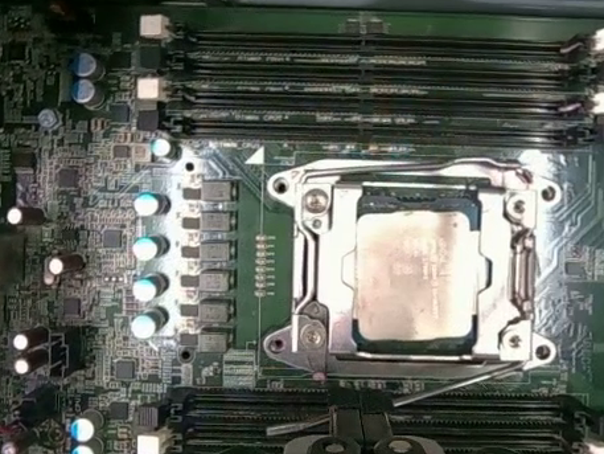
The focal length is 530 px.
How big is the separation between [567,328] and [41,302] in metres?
0.19

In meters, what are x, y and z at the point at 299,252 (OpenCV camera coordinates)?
(-0.001, 0.009, 0.183)

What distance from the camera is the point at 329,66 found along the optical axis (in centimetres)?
18.1

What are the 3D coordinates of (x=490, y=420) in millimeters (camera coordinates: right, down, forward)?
(67, 69, 185)

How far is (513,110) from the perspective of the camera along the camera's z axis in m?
0.18

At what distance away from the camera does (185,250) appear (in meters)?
0.19

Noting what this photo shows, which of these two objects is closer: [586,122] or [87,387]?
[586,122]

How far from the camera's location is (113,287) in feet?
0.62

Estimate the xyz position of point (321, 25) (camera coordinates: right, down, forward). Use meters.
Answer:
(0.007, -0.071, 0.183)

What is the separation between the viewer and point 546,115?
0.18 metres

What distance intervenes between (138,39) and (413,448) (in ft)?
0.52

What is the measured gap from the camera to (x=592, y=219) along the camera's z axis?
0.600ft

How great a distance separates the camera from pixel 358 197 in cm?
17.9

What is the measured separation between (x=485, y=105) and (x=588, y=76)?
0.03 metres

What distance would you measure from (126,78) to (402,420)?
156 mm

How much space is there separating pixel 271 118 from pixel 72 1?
8.2 centimetres

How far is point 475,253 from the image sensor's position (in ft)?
0.58

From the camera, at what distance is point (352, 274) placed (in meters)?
0.18
